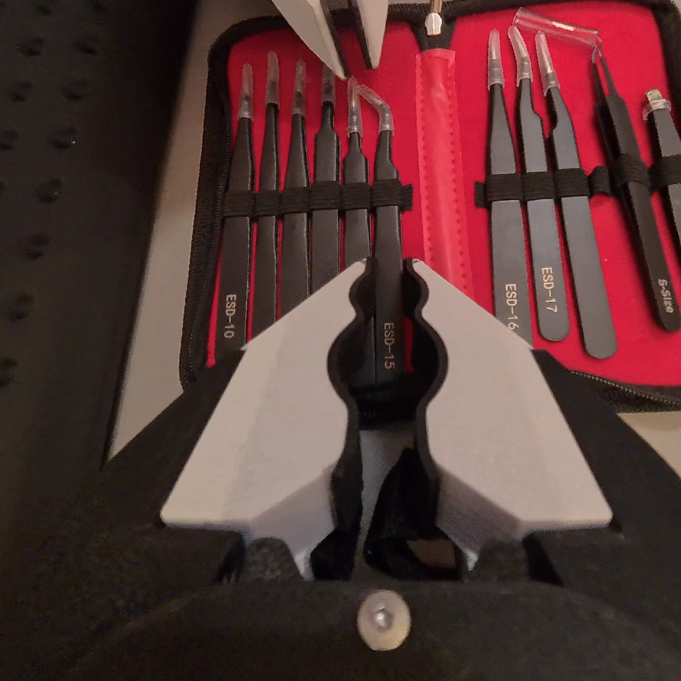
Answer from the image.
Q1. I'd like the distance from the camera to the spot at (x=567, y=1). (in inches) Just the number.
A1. 6.4

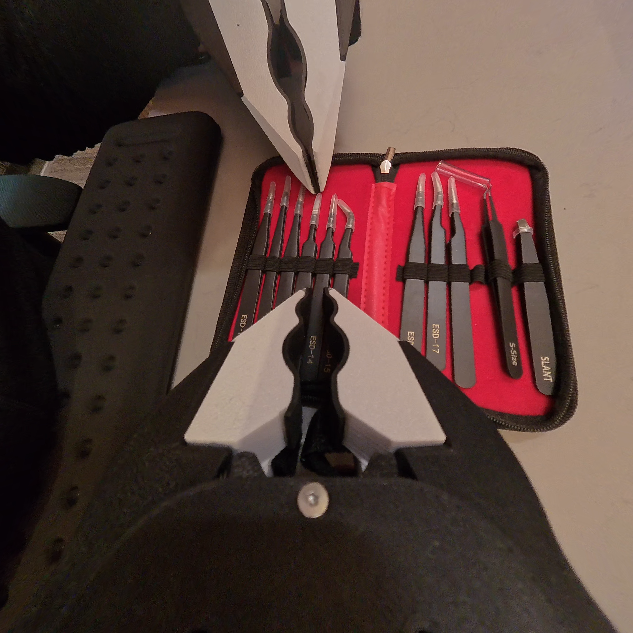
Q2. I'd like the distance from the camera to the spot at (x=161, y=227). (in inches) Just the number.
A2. 6.9

